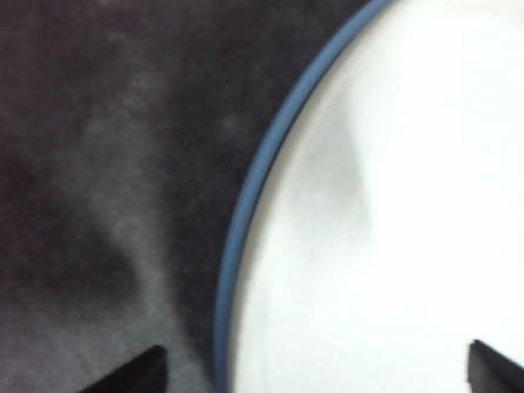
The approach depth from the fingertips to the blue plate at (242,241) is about 2.1 cm.
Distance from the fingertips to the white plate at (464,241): 8.4 cm.
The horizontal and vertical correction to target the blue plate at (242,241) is 2.0 cm to the left and 2.1 cm up.
